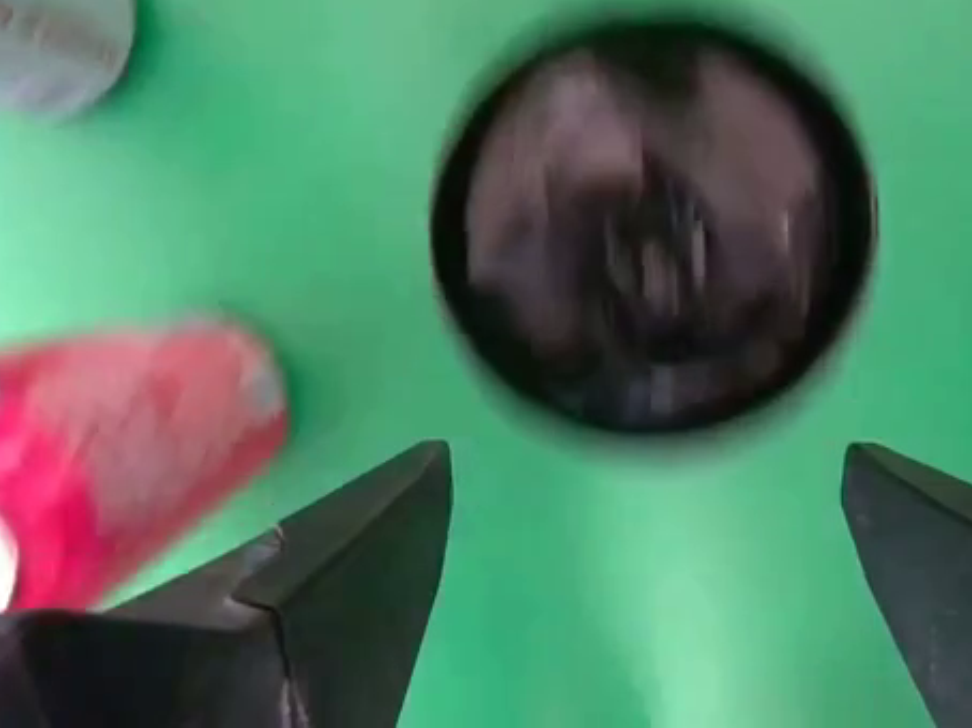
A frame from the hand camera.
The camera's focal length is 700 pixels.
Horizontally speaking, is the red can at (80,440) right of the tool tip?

No

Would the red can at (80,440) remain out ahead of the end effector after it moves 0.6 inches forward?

Yes

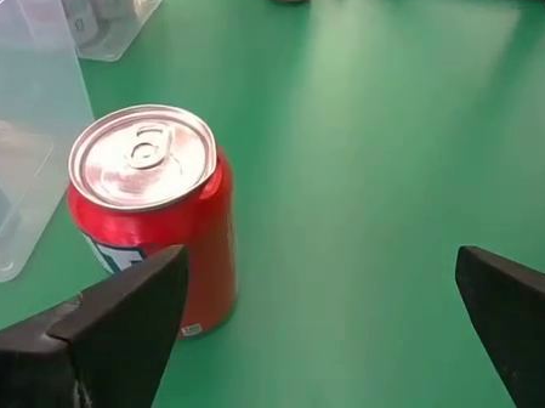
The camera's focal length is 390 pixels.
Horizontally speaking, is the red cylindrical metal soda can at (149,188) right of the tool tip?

No

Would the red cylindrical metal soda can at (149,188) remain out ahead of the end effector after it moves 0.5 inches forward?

Yes

